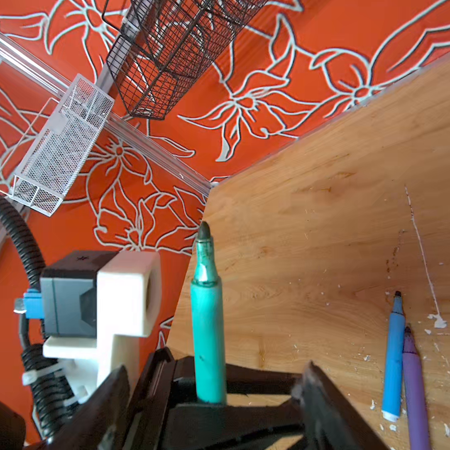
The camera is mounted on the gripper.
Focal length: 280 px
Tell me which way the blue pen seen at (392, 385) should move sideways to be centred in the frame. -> left
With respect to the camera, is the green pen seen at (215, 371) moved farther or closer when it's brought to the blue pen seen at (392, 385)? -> farther
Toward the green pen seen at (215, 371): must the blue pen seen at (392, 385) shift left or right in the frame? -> left
